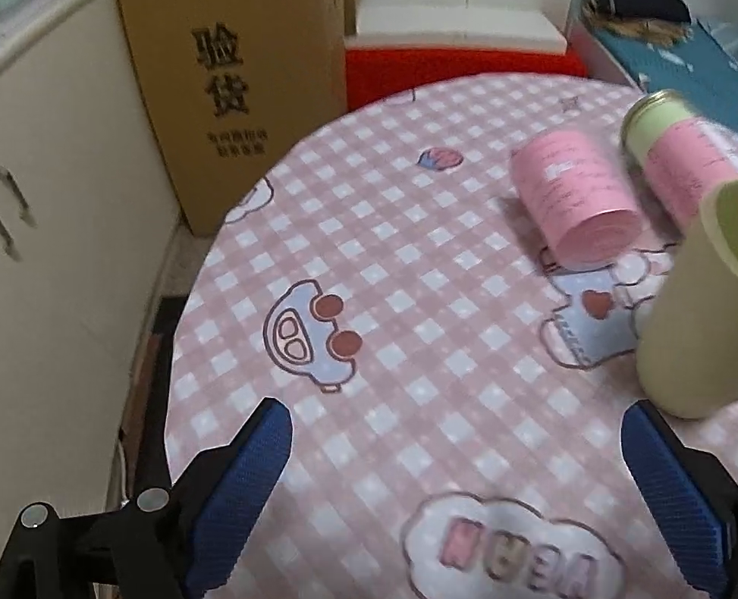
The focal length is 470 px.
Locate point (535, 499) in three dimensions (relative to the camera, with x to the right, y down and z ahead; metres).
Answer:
(0.069, 0.089, 0.181)

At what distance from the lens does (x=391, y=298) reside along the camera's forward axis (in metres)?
0.252

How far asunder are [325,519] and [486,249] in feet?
0.572

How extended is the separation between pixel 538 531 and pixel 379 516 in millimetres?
68

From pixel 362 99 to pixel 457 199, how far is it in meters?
1.126

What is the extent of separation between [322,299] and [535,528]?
15.8cm

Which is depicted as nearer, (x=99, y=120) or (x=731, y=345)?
(x=731, y=345)

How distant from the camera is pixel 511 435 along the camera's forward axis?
0.658 feet

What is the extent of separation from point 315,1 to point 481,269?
0.768 m

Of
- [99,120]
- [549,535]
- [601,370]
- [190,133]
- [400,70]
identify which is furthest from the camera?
[400,70]

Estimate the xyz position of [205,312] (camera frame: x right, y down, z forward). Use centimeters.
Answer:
(-9.4, 0.8, 25.4)

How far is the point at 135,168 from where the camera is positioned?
3.131 feet

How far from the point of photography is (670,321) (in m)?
0.164

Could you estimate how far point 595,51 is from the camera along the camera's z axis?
1173 mm

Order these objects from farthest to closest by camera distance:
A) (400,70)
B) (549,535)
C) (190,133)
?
(400,70) → (190,133) → (549,535)

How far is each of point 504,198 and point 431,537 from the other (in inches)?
8.48

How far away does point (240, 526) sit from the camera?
8.6cm

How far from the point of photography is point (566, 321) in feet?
0.771

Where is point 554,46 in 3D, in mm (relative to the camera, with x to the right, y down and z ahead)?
(523, -757, 1160)

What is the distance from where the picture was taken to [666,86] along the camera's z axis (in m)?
0.946

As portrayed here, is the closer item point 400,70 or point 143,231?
point 143,231

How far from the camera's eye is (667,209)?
0.858ft

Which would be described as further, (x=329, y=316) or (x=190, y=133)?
(x=190, y=133)
